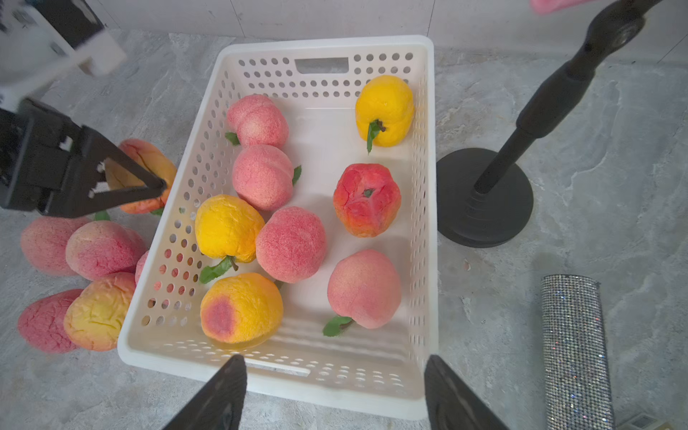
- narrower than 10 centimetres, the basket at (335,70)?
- no
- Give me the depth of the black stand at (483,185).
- 25.2 centimetres
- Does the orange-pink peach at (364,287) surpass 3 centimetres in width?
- yes
